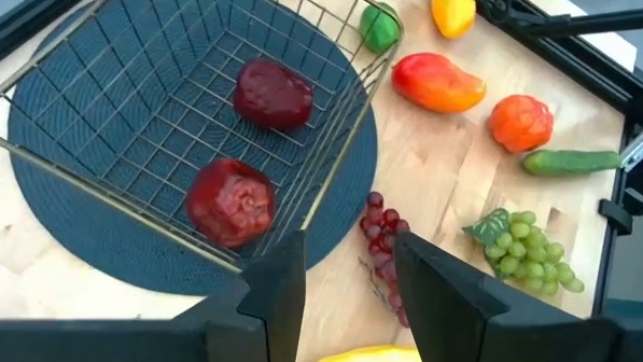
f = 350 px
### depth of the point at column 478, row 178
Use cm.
46.1

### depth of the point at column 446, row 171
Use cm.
45.0

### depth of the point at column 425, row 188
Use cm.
43.3

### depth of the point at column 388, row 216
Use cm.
36.9

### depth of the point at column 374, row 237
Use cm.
36.1

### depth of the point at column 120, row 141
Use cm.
34.9

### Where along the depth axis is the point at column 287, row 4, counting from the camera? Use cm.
46.7

